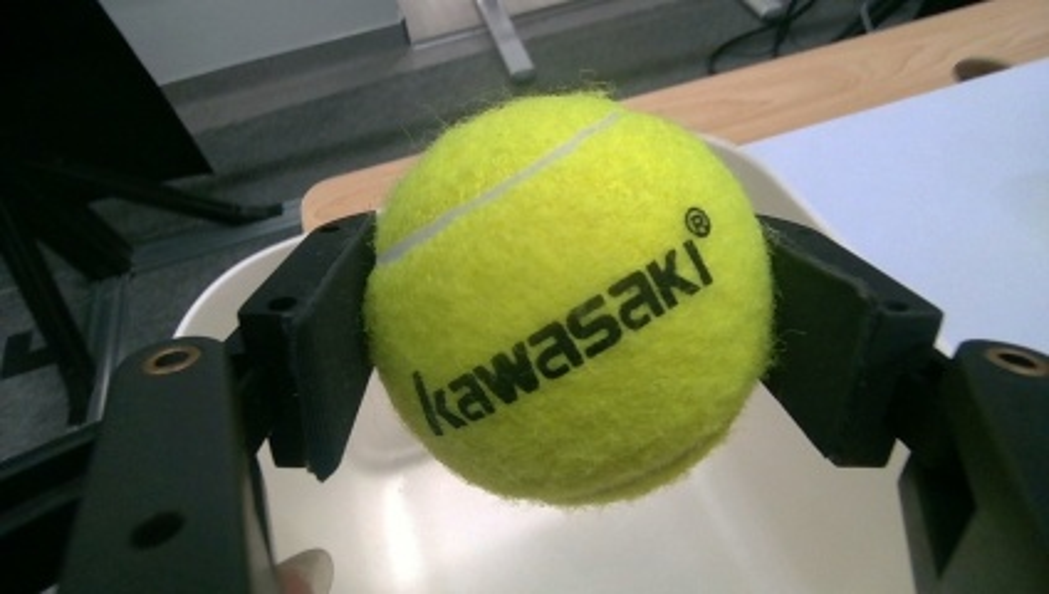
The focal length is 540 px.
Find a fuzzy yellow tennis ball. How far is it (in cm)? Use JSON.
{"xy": [570, 298], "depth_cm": 5.7}
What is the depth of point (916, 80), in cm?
43.6
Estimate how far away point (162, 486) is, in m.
0.051
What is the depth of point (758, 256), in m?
0.068
